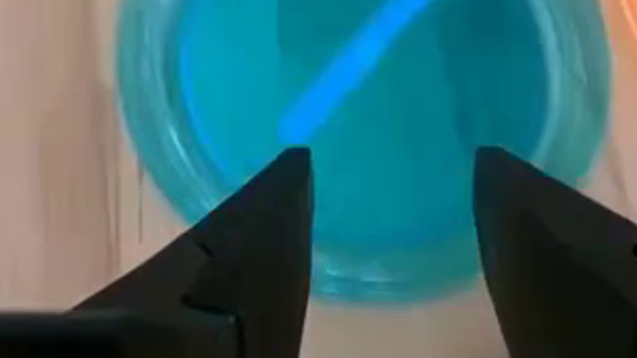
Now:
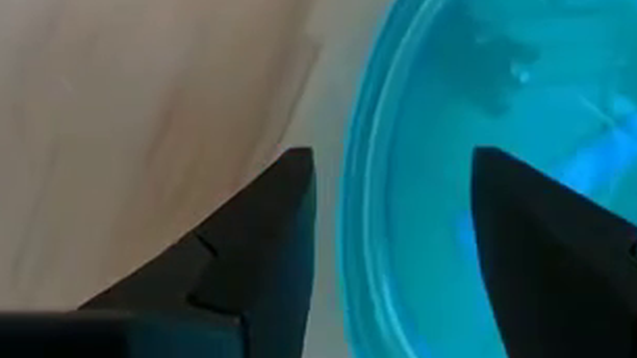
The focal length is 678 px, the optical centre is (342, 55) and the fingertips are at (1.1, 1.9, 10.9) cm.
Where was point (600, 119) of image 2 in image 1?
[366, 6]
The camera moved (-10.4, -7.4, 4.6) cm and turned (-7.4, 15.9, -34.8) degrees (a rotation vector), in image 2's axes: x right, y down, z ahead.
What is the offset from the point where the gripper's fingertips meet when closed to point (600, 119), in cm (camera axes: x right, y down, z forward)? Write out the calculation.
In image 1: (366, 6)
Lens distortion: small
Without the rotation = (366, 6) rotated by (7.4, -15.9, 34.8) degrees = (237, -114)
Shift in x = 237 - 600 = -363 px
Pixels from centre = 237 - 342 = -105 px
Depth = (focal length * move right - pixels from centre * move ahead) / shift = (678 * (-10.4) - (-105) * 4.6) / (-363) = (-7051.2 - (-483)) / (-363) = -6568.2 / (-363) = 18.1 cm
Right of the camera = (x - centre x) * depth / focal length = (600 - 342) * 18.1 / 678 = 6.9 cm
Down from the camera = (y - centre y) * depth / focal length = (119 - 55) * 18.1 / 678 = 1.7 cm
From the fingertips = (right, down, depth) - fingertips = (6.9, 1.7, 18.1) - (1.1, 1.9, 10.9) = (5.8, -0.2, 7.2) cm
Is that point where the fingertips would close? no
